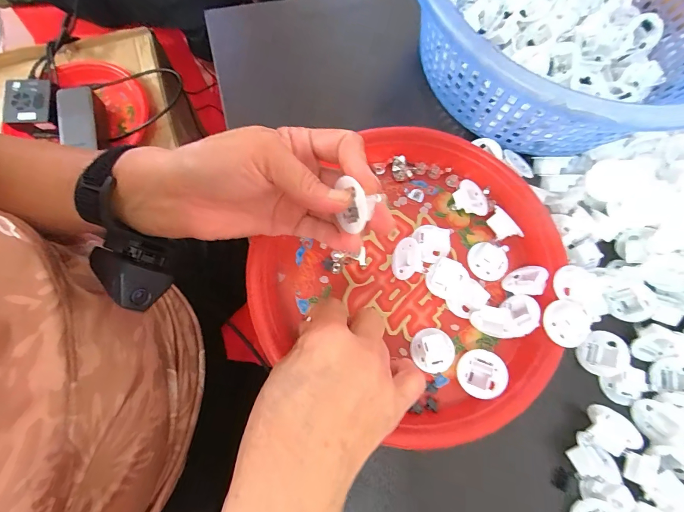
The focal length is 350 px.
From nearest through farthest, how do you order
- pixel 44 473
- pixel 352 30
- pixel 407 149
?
pixel 44 473, pixel 407 149, pixel 352 30

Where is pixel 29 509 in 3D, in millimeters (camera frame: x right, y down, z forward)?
(-163, 132, 181)

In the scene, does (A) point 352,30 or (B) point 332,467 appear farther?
(A) point 352,30

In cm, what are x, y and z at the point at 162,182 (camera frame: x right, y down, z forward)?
(-10.4, -4.3, 20.1)

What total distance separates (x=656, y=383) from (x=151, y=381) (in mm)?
404

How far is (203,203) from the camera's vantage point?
0.651ft

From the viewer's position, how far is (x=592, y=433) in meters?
0.25

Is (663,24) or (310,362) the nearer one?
(310,362)

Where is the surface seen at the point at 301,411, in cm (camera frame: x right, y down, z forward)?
(-1.9, 7.5, 16.7)

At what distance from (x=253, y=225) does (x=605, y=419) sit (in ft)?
0.93

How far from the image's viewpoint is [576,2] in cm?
32.3

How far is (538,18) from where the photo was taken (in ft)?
1.03

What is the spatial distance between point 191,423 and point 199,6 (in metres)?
0.74

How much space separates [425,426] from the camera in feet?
0.78

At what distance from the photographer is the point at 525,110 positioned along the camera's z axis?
0.825 feet

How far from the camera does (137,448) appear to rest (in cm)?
25.9

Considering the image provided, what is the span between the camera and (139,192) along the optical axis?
0.21 m

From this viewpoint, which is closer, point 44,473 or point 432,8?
point 44,473

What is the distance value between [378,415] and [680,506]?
233mm

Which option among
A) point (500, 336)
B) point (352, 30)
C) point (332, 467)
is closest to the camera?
point (332, 467)

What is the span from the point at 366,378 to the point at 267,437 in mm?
55

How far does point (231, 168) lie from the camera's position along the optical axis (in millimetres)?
189

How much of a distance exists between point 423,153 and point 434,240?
0.266 feet
